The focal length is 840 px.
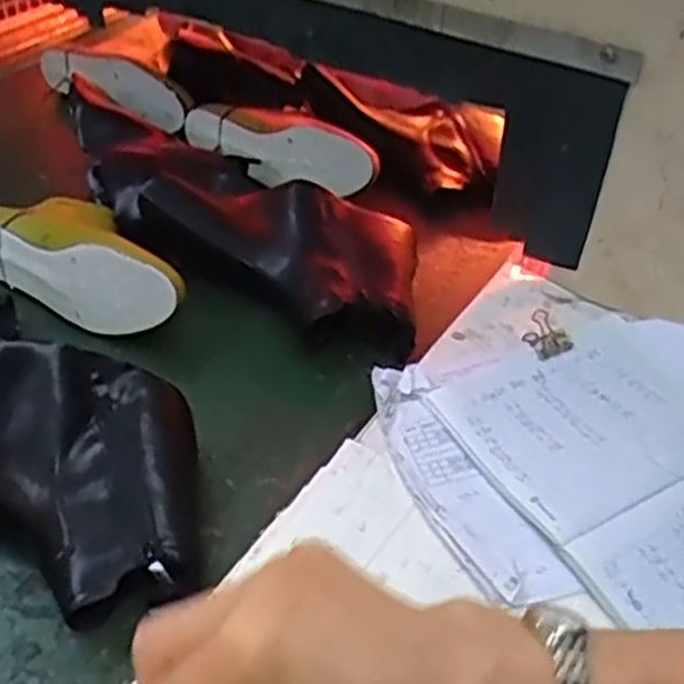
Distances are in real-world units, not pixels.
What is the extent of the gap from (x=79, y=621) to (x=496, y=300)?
16.74 inches

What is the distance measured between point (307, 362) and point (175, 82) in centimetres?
43.1

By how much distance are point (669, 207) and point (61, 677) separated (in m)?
0.544

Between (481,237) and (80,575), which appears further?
(481,237)

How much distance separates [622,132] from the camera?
65.5 centimetres

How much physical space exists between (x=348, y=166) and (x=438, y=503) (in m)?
0.416

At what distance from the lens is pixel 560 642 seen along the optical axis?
0.325m

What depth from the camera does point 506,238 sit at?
2.686ft

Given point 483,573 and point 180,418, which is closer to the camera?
point 483,573

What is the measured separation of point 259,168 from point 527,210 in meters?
0.314

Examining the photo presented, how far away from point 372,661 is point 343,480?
11.34 inches

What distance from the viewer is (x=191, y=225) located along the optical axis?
2.564ft

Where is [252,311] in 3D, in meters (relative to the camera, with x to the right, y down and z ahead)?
(-0.081, -0.028, 0.766)

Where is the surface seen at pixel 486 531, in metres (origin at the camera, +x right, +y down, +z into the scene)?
(0.096, 0.125, 0.553)

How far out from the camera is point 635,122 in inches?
25.05

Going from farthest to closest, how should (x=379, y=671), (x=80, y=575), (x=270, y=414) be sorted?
1. (x=270, y=414)
2. (x=80, y=575)
3. (x=379, y=671)

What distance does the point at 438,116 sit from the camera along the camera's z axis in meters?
0.974

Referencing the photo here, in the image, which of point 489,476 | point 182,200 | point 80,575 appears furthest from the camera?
point 182,200

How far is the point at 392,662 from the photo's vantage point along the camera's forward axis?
0.981 ft

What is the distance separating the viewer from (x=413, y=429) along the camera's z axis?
62.1cm

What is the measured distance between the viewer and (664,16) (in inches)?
21.84

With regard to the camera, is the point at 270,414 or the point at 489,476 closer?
the point at 489,476

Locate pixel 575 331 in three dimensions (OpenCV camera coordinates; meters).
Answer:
(0.196, -0.009, 0.696)
